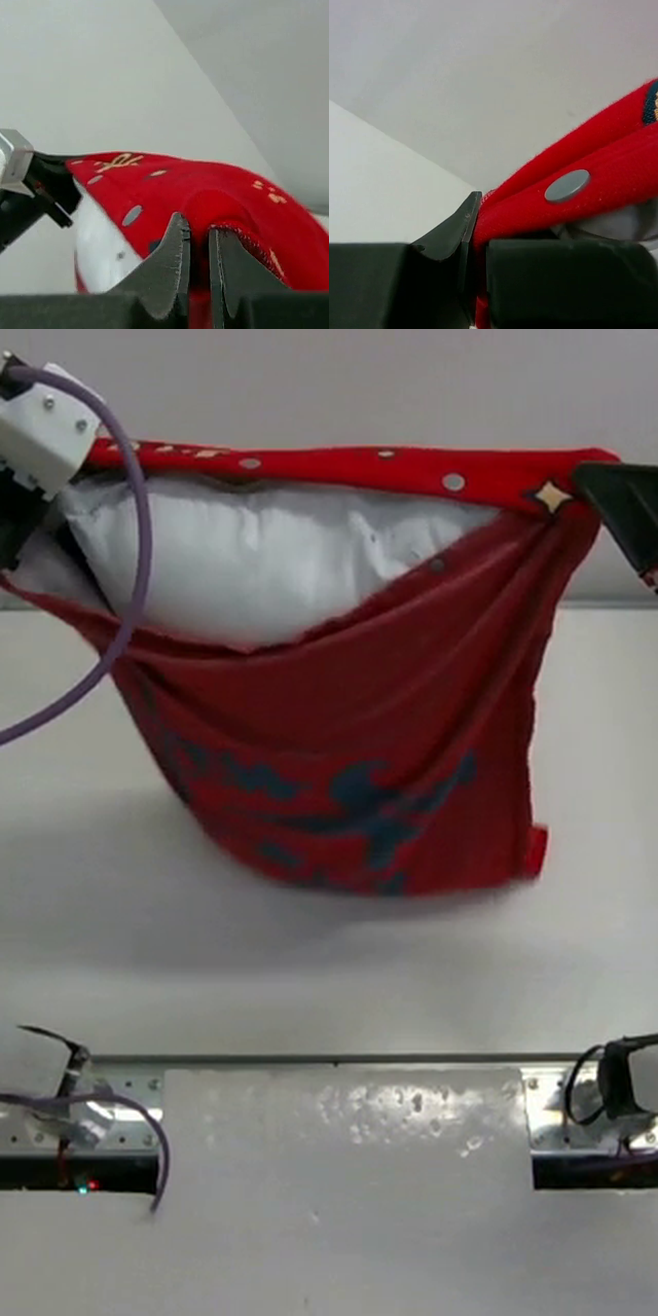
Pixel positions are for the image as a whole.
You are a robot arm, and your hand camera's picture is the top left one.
Find the distance between the spot at pixel (116,65) and the camera. (in inches)
=> 38.4
distance camera the spot at pixel (304,30)
(in inches)
=> 28.7
Please tell me the depth of the spot at pixel (195,136) as seen from the camera. (in inches)
=> 42.3
which one closer to camera, the spot at pixel (196,225) or the spot at pixel (59,215)?
=> spot at pixel (196,225)
distance from camera to the spot at pixel (256,26)? (in inches)
=> 31.9
Need depth of the spot at pixel (43,165) from the camera. (in inches)
=> 18.6
